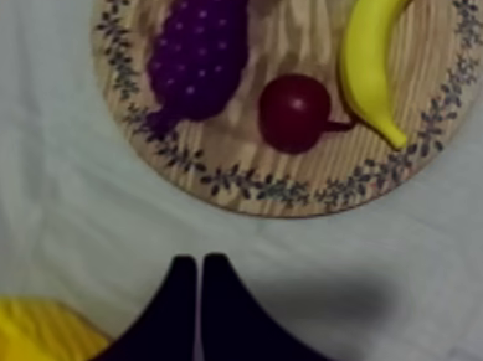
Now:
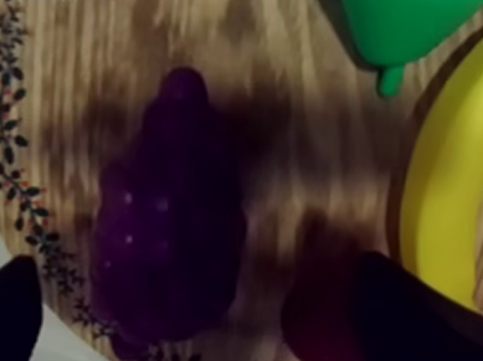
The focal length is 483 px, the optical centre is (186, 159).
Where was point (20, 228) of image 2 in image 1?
[107, 54]
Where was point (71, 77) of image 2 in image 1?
out of view
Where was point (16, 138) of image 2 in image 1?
[123, 0]
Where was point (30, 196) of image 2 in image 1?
[121, 34]
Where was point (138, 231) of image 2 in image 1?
[184, 29]
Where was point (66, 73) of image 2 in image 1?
out of view
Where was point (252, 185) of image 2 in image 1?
[256, 35]
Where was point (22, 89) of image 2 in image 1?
out of view
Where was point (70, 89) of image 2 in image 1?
out of view
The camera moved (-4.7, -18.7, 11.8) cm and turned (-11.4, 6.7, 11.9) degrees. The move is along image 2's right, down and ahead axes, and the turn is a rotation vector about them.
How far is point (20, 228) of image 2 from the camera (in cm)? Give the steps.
Match in image 1: (107, 54)
Lens distortion: too large to triangulate
Depth by eye ≈ 25.3 cm
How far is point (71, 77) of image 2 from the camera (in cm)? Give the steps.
Match in image 1: out of view, so can't triangulate
Depth by eye ≈ 23.4 cm
